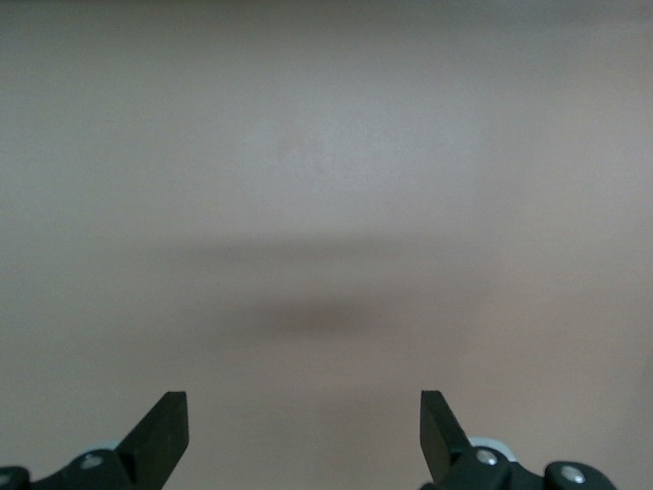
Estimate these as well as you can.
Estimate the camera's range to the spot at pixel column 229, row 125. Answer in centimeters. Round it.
45 cm

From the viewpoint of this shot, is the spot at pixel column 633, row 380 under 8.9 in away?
no

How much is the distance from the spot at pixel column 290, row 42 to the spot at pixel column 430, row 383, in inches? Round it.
18 in

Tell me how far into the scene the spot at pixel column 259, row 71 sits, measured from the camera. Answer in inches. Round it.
18 in

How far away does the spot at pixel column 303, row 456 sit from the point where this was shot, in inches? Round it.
22 in

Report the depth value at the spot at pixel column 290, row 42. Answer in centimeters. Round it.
44 cm

